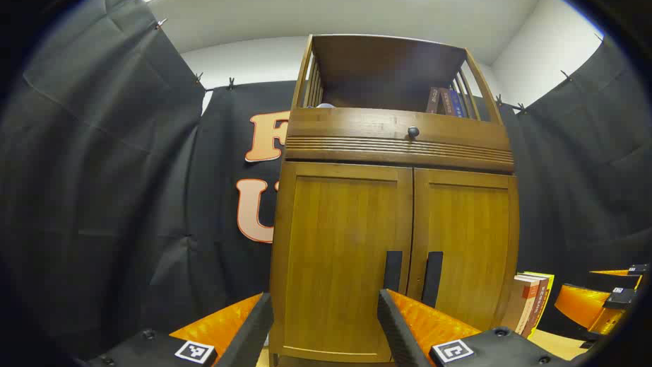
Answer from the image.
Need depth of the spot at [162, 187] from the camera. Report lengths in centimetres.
The camera is 79.6 cm from the spot at [162, 187].
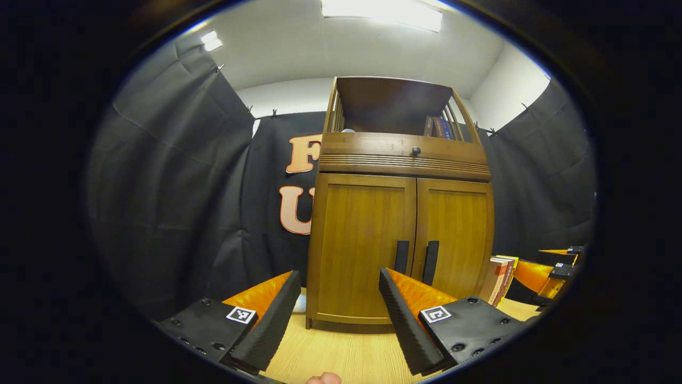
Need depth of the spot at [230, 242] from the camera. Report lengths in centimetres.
The camera is 80.4 cm from the spot at [230, 242].
